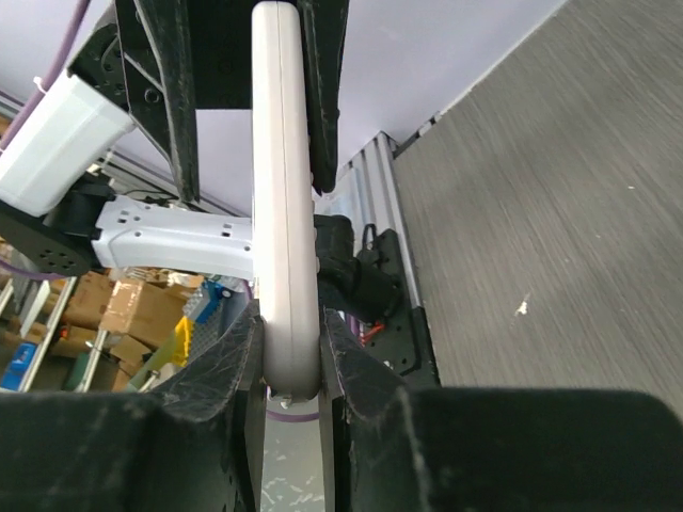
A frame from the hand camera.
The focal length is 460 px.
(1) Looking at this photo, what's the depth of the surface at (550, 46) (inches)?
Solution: I'd estimate 20.7 inches.
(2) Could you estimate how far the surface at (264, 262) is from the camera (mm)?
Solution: 121 millimetres or so.
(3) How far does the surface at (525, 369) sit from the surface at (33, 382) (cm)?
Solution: approx 370.0 centimetres
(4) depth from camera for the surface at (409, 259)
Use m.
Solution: 0.555 metres from the camera.
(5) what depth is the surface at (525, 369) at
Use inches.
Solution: I'd estimate 15.3 inches.
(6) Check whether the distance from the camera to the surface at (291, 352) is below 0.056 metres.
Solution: no
